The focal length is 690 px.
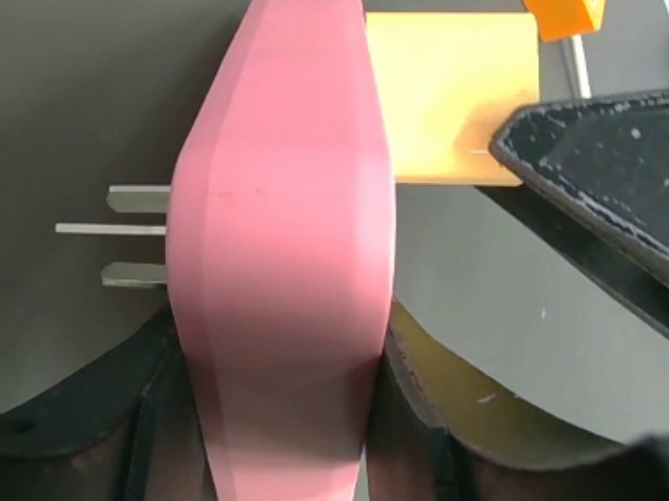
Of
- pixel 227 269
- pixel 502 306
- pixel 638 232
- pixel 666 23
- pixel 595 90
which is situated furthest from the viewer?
pixel 666 23

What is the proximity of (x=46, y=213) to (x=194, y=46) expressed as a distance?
6.6 centimetres

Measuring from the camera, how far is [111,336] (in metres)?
0.17

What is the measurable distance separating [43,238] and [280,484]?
0.07 m

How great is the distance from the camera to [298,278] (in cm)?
9.3

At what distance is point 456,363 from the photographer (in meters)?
0.10

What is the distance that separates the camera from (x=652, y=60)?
2.094 ft

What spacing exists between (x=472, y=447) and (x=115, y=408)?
0.04 m

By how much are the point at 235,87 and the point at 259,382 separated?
0.157 ft

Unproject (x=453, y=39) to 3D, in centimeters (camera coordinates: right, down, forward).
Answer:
(2.8, -5.1, 16.5)

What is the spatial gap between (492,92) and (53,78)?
0.337 feet

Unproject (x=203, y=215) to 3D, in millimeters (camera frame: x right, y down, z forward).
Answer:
(-18, -5, 91)

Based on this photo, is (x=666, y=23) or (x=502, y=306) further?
(x=666, y=23)

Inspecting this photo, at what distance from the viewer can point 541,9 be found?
1.265 feet

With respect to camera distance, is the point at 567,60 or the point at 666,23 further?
the point at 666,23

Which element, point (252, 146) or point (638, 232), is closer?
point (252, 146)

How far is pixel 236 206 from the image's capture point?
91 mm

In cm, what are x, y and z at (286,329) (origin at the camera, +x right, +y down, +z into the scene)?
(-0.7, 1.1, 9.8)

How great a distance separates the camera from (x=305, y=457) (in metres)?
0.13

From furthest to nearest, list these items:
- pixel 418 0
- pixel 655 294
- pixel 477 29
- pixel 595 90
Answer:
1. pixel 595 90
2. pixel 418 0
3. pixel 655 294
4. pixel 477 29

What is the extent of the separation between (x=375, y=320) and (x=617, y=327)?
47.2 cm

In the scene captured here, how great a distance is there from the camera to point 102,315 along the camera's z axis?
162 millimetres

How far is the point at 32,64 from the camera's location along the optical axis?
146 mm
